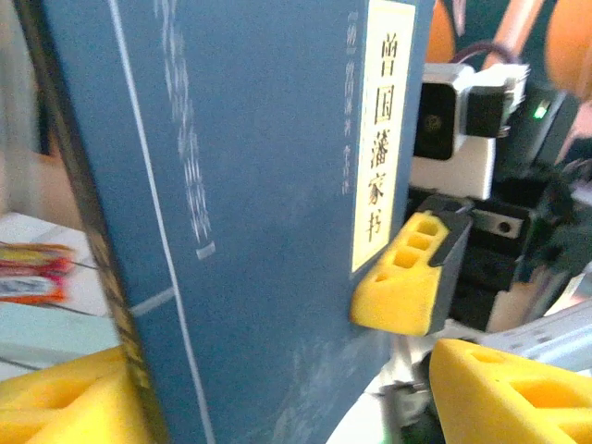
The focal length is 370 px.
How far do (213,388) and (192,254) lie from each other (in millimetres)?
36

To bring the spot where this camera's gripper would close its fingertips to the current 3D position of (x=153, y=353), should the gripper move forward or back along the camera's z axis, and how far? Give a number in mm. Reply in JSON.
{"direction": "back", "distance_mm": 26}

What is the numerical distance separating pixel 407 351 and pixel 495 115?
1.719ft

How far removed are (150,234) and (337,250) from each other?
7.1 cm

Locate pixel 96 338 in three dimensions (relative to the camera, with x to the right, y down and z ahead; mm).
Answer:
(-244, 141, 447)

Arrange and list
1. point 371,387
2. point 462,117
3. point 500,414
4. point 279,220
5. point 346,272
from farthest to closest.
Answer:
point 371,387 → point 462,117 → point 346,272 → point 279,220 → point 500,414

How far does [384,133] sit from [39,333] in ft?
1.570

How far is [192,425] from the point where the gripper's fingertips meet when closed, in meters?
0.029

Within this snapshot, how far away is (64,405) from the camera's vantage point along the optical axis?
0.070 meters

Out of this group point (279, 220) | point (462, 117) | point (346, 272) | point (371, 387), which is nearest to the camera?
point (279, 220)

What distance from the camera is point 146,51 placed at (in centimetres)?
5.3

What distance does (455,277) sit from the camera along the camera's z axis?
171 millimetres

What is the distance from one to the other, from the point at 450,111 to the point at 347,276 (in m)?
0.097

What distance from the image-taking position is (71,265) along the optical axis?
1.926 feet

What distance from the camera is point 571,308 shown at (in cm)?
40.4

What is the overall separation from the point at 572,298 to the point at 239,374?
2.422 ft

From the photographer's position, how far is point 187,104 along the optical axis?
0.061m

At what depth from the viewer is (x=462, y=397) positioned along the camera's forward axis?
78 millimetres

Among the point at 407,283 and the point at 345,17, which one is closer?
the point at 345,17

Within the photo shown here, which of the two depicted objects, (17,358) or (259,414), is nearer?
(259,414)

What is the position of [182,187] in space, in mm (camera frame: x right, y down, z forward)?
(-20, -6, 64)

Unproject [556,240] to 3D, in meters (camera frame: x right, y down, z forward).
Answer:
(0.179, 0.011, 0.248)

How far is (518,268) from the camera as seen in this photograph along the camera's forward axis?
18.5 centimetres

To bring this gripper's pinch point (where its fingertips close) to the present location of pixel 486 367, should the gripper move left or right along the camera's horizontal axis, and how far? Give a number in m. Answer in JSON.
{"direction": "right", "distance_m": 0.038}

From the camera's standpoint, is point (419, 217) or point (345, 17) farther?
point (419, 217)

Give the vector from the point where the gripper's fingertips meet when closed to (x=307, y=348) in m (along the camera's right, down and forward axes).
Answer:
(0.003, 0.006, 0.026)

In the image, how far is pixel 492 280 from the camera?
18.8cm
